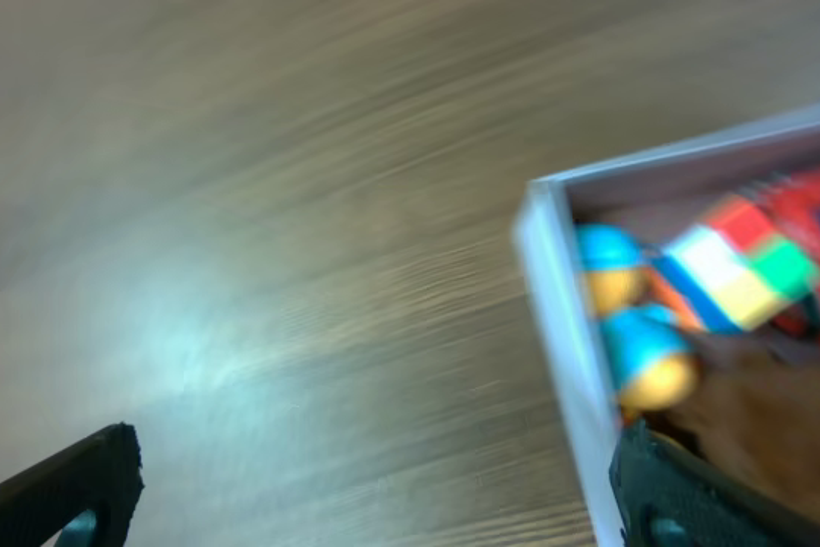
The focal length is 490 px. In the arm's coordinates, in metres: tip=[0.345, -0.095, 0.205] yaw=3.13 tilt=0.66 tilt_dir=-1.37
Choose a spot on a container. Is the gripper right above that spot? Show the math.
Container: at (643, 190)
Where the gripper would land: (433, 394)
Gap right in the image ≈ 0.117 m
Gap up in the image ≈ 0.111 m
Image right, in the arm's axes = (cos(yaw), sin(yaw)) = (cos(3.13), sin(3.13)) = (-1.000, 0.012)
Image up, in the arm's axes = (-sin(yaw), cos(yaw)) = (-0.012, -1.000)
Move = gap right × image right + gap up × image up = 0.117 × (-1.000, 0.012) + 0.111 × (-0.012, -1.000) = (-0.118, -0.110) m
Goal = tip + move = (0.345, -0.095) + (-0.118, -0.110) = (0.227, -0.205) m
Distance to move = √((-0.118)² + (-0.110)²) = 0.161 m
Lined up (within 0.02 m)? 0.161 ≥ 0.02, so no
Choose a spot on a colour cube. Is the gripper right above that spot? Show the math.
Colour cube: at (734, 272)
Where the gripper would land: (433, 394)
Gap right in the image ≈ 0.151 m
Gap up in the image ≈ 0.063 m
Image right, in the arm's axes = (cos(yaw), sin(yaw)) = (cos(3.13), sin(3.13)) = (-1.000, 0.012)
Image up, in the arm's axes = (-sin(yaw), cos(yaw)) = (-0.012, -1.000)
Move = gap right × image right + gap up × image up = 0.151 × (-1.000, 0.012) + 0.063 × (-0.012, -1.000) = (-0.152, -0.061) m
Goal = tip + move = (0.345, -0.095) + (-0.152, -0.061) = (0.193, -0.156) m
Distance to move = √((-0.152)² + (-0.061)²) = 0.164 m
Lined up (within 0.02 m)? 0.164 ≥ 0.02, so no
